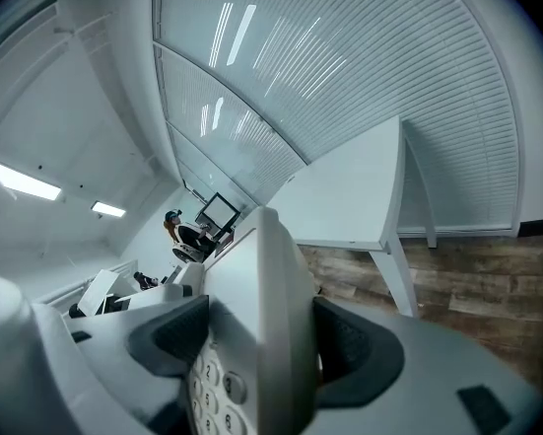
- What's the z-distance of the spot at pixel 237,211 from the camera (metres)?
- 2.20 m
- From where this photo was taken, how far away is the spot at pixel 373,166 (metres)?
- 0.37 m
- depth of the spot at pixel 260,193
[metres]
- 1.69 m
- Is the separation between the spot at pixel 272,283 and the camera under 0.12 m? (yes/no)
- Yes
- Out of the spot at pixel 351,224 and the spot at pixel 171,182, which is closer in?
- The spot at pixel 351,224
- i need the depth for the spot at pixel 169,206
[metres]
- 4.11 m
- If you measured straight from the spot at pixel 373,166 to the spot at pixel 272,283 with a ruler, what would you get (metres)?
- 0.45 m
